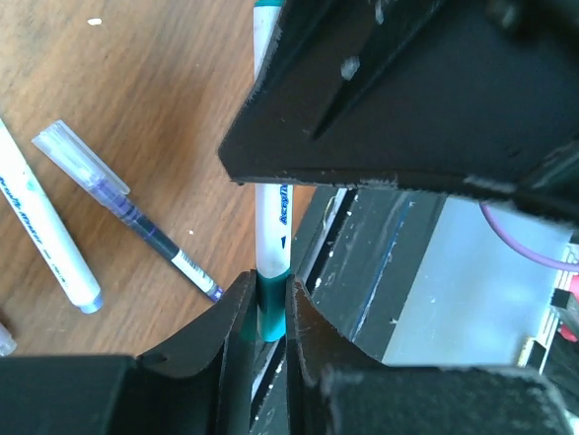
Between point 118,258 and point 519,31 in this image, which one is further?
point 118,258

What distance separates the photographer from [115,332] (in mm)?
198

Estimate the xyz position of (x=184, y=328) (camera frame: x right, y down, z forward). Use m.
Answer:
(-0.024, 0.026, 0.090)

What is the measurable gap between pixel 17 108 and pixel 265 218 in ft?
0.396

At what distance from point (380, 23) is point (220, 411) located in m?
0.076

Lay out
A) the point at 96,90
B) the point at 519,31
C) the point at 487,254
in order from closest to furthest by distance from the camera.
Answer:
the point at 519,31 → the point at 96,90 → the point at 487,254

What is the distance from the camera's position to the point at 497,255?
1.512ft

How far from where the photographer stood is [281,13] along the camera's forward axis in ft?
0.281

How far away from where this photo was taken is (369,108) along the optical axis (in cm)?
8.0

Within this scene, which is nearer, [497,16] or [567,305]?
[497,16]

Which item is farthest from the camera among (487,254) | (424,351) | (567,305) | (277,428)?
(567,305)

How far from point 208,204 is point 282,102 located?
136 millimetres

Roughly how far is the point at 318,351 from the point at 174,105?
16.5cm

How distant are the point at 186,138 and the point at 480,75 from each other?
16.9 centimetres

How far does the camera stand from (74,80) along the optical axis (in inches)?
6.73

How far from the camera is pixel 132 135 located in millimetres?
190

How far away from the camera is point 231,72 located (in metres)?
0.219

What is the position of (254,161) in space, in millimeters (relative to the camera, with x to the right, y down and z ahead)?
(-9, -15, 104)

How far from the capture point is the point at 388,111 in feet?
0.253

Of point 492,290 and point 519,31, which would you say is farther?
point 492,290

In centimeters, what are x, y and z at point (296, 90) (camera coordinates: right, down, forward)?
(0.2, -3.0, 9.2)

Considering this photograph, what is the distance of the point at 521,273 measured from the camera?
514mm
